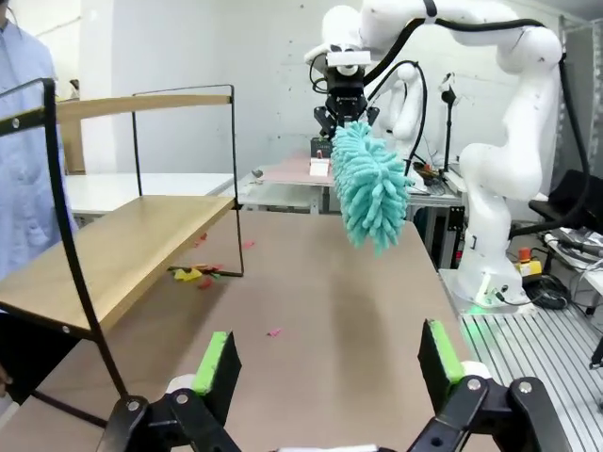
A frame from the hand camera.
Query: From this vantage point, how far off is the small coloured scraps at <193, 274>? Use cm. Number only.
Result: 66
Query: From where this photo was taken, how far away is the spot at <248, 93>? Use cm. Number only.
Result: 330
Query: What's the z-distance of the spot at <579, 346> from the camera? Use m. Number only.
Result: 0.59
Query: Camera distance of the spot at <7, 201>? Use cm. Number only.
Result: 42
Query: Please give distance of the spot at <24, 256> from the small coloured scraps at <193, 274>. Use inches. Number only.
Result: 13
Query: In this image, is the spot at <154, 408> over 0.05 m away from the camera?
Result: yes
